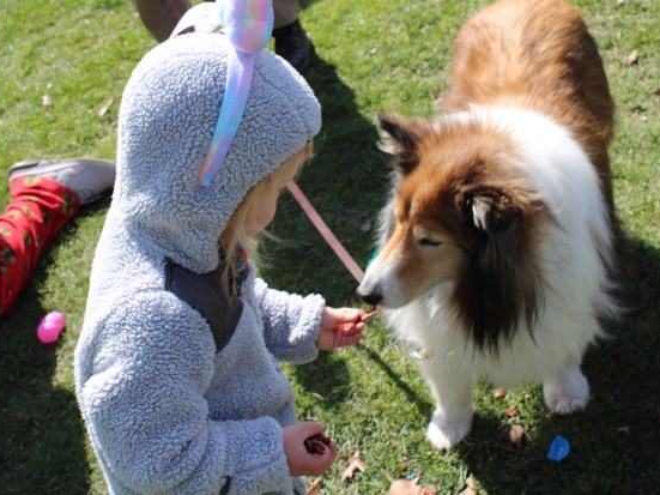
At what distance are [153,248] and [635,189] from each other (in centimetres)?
303

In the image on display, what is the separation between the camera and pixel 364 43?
550cm

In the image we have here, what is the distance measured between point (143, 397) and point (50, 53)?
19.3ft

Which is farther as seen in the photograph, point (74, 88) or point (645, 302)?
point (74, 88)

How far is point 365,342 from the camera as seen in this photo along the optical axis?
3.47m

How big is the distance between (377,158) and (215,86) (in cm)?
307

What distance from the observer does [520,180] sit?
2.26 metres

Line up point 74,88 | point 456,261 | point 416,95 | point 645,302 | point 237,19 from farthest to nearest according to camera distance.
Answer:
point 74,88 > point 416,95 > point 645,302 > point 456,261 > point 237,19

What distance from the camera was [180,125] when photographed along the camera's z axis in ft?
4.79

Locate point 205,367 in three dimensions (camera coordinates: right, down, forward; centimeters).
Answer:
(-29, 28, 163)

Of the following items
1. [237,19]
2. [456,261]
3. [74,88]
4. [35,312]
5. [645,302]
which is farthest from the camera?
[74,88]

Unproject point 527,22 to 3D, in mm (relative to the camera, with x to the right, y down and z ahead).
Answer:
(945, -1077, 3299)

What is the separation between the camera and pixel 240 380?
6.38ft

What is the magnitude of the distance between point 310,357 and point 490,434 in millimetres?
1135

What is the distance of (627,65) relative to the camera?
4546 millimetres

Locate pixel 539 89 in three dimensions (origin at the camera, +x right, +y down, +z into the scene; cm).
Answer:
(91, -69, 299)

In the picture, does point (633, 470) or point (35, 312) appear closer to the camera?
point (633, 470)

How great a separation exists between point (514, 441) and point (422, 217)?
47.0 inches

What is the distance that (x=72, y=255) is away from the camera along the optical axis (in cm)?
438

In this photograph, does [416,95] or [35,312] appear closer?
[35,312]

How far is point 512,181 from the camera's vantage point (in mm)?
2230

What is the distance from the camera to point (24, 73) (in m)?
6.36

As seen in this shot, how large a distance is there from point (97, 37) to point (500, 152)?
17.4ft
